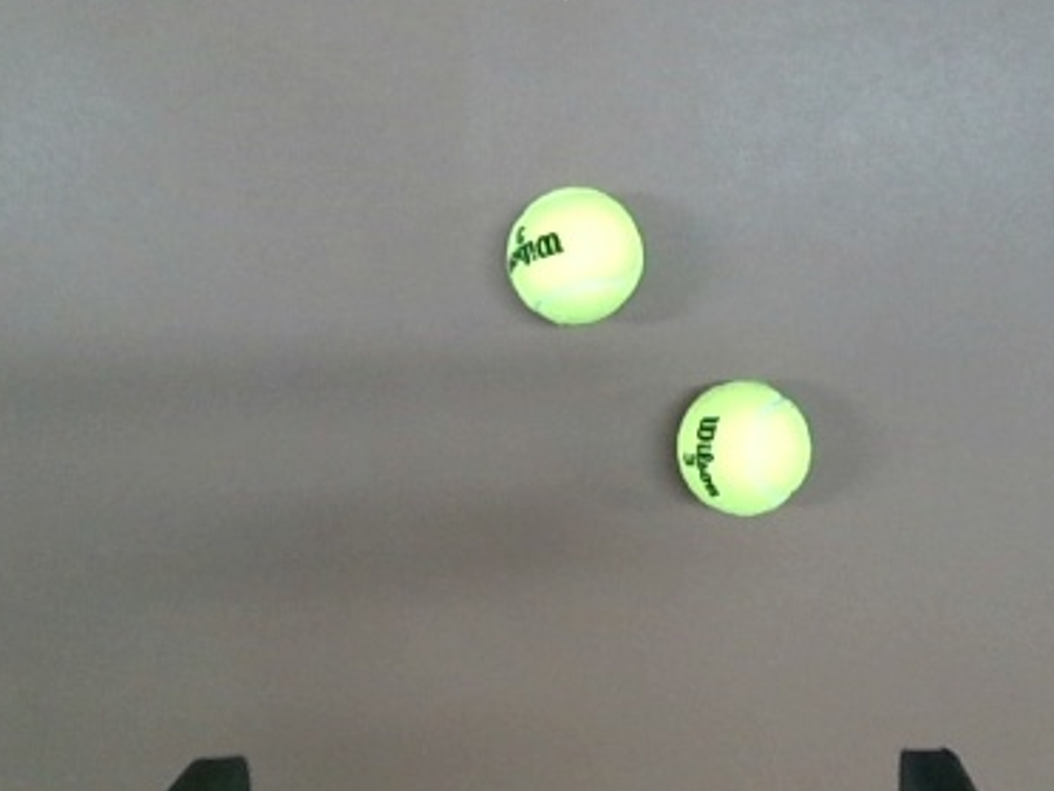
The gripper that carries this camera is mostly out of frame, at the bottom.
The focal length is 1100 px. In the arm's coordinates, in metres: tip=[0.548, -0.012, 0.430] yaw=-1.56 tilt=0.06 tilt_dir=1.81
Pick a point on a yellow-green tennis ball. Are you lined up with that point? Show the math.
Yellow-green tennis ball: at (740, 446)
Spot straight below the gripper: (671, 378)
Offset right in the image ≈ 0.036 m
Offset up in the image ≈ -0.025 m
Image right, in the arm's axes = (cos(yaw), sin(yaw)) = (cos(-1.56), sin(-1.56)) = (0.011, -1.000)
Image up, in the arm's axes = (-sin(yaw), cos(yaw)) = (1.000, 0.011)
Move = offset right × image right + offset up × image up = 0.036 × (0.011, -1.000) + (-0.025) × (1.000, 0.011) = (-0.025, -0.036) m
Target = tip + move = (0.548, -0.012) + (-0.025, -0.036) = (0.523, -0.048) m
Length of the move = √((-0.025)² + (-0.036)²) = 0.044 m
Lined up (within 0.02 m)? 0.044 ≥ 0.02, so no
